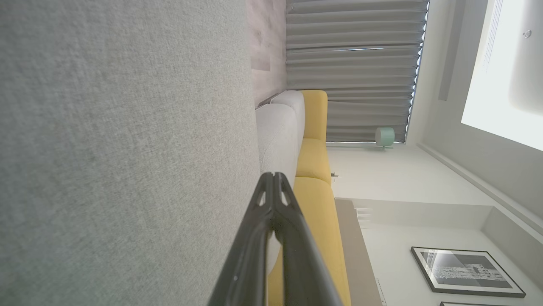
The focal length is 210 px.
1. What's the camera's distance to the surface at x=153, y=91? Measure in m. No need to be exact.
0.14 meters
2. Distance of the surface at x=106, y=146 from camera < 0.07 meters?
Nope
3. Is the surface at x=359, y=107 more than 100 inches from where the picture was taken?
Yep
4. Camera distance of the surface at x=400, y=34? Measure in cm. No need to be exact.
296 centimeters
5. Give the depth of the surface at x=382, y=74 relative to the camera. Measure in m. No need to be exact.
3.20 meters
